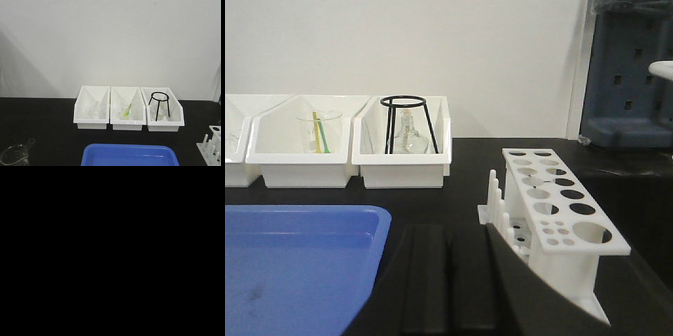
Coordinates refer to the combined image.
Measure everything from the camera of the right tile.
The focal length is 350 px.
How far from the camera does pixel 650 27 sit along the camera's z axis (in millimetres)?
718

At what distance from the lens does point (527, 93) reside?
795 millimetres

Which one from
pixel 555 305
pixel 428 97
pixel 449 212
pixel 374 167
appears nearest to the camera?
pixel 555 305

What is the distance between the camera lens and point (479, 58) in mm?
764

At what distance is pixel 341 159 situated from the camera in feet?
1.746

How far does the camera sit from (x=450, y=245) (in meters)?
0.099

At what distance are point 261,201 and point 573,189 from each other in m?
0.453

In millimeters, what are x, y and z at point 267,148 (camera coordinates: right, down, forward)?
(-300, -14, 572)

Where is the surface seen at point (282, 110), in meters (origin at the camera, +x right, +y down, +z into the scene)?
(-0.306, -0.086, 0.635)

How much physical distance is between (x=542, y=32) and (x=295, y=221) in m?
0.613

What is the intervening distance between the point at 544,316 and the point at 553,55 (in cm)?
77.5

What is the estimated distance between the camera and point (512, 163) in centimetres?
42.9

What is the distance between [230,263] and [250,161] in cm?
18.5

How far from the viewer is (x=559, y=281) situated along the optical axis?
0.326 m

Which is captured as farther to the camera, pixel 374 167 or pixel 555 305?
pixel 374 167

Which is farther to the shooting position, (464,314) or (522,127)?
(522,127)

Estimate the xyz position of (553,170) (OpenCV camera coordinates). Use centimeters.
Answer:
(12.3, 1.6, 41.1)

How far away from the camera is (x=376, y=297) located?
77 millimetres

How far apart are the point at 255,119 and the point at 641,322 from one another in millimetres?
580

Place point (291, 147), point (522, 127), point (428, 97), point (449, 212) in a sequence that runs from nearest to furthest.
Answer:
1. point (449, 212)
2. point (291, 147)
3. point (428, 97)
4. point (522, 127)

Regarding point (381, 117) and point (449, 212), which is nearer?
point (449, 212)

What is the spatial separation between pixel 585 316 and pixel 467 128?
2.501ft

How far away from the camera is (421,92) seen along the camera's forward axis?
2.582ft
